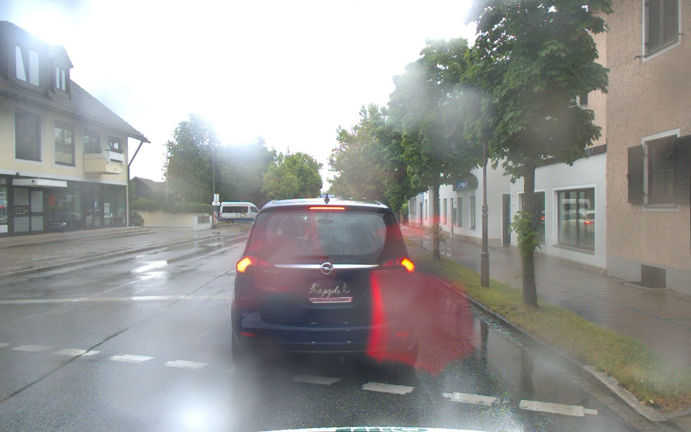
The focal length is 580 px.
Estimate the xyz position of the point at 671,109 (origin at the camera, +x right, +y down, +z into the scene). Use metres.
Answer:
(6.00, -1.84, 10.89)

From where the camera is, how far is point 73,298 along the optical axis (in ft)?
36.0

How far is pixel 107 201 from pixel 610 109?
112ft

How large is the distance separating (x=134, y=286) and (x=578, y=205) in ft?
37.3

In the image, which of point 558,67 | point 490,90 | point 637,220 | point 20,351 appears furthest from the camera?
point 637,220

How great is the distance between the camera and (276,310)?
16.5 ft

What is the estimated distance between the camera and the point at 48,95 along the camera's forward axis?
94.2 feet

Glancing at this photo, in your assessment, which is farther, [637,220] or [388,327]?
[637,220]

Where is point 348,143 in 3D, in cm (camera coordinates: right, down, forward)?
(-22, -650, 5700)

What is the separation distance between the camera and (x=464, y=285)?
37.1 feet

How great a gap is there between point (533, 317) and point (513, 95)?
9.40ft

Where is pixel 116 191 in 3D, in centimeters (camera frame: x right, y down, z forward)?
(-1506, -130, 3733)

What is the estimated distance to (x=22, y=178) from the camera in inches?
1036

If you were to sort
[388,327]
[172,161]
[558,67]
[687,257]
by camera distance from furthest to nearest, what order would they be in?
[172,161], [687,257], [558,67], [388,327]

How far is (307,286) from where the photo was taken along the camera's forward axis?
4989mm

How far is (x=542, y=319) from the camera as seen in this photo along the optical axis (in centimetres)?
761

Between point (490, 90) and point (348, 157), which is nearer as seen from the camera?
point (490, 90)

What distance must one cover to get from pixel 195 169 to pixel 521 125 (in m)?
51.1

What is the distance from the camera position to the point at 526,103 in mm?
7749

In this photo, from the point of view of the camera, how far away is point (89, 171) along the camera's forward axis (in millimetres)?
32857

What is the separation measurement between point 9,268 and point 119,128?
21098mm

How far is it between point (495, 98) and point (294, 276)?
4.60 m
